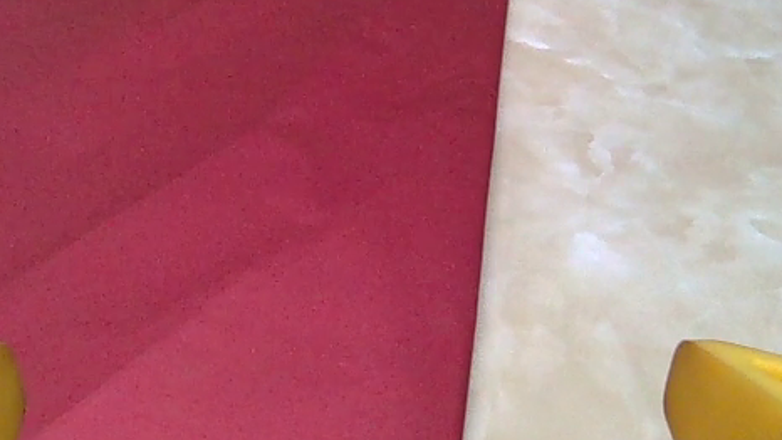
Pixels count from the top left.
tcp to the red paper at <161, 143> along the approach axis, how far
Approx. 14.5 centimetres
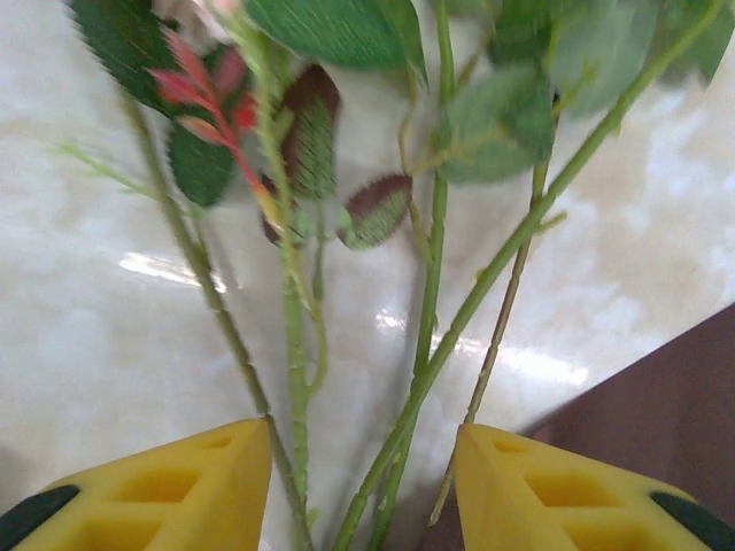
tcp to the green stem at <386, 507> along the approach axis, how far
Approx. 4.6 centimetres
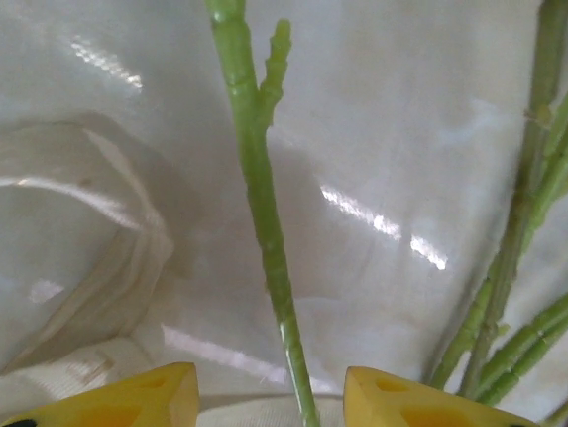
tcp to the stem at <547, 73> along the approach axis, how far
Approx. 3.9 centimetres
